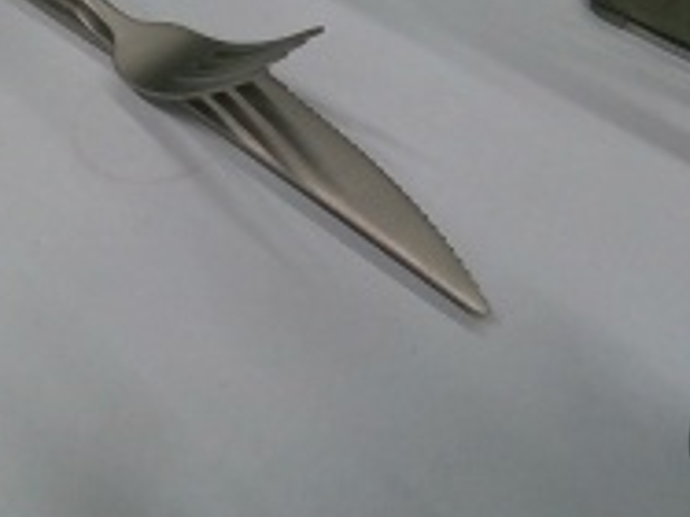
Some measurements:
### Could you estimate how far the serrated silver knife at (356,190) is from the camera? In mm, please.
173 mm

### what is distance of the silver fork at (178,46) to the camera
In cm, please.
19.1 cm

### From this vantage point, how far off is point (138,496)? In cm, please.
13.3 cm

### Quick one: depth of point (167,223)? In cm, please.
16.8 cm

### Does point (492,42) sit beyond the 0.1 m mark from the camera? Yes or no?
yes

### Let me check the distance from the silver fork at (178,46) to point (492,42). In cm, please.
7.8 cm

